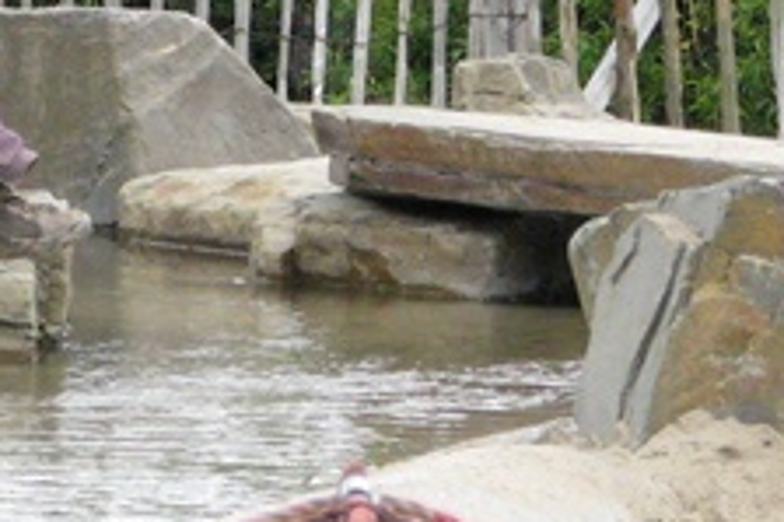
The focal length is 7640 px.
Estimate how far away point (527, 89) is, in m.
17.584
